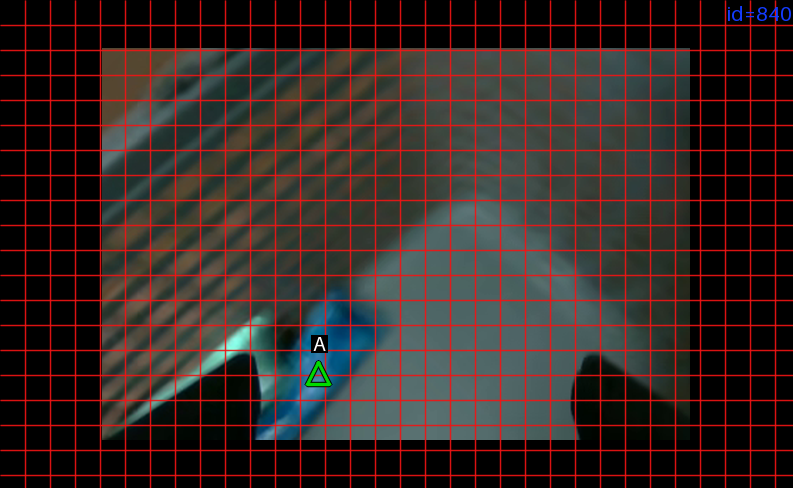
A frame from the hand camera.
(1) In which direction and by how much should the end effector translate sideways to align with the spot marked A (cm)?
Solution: 7.5cm left
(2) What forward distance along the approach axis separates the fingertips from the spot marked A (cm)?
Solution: 20.3cm
